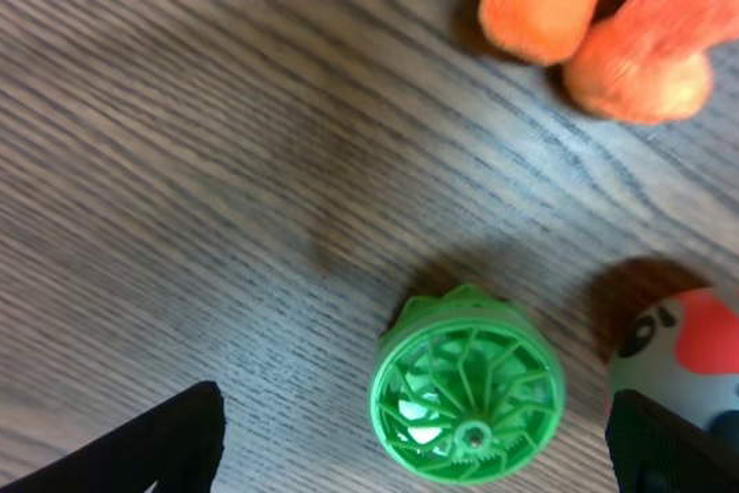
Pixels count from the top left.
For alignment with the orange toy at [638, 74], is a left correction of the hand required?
No.
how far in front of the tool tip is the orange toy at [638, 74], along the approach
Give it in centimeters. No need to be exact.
3 centimeters.
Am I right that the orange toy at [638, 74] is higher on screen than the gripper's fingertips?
Yes.
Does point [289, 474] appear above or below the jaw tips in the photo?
Below.
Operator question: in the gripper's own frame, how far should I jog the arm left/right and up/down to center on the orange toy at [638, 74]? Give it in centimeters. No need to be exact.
Right by 5 centimeters, up by 6 centimeters.
